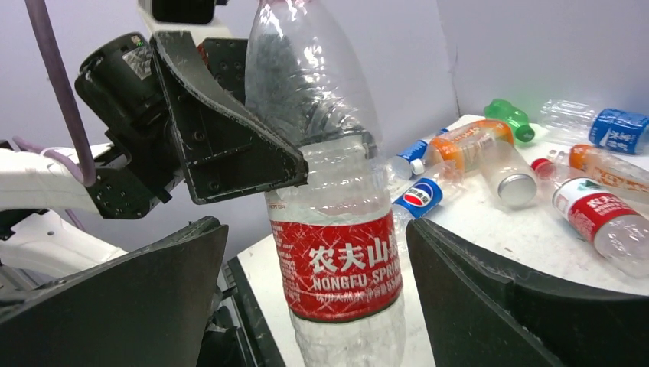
How far are the tips of the gripper jaws from the bottle at (609,225)?
40.9 cm away.
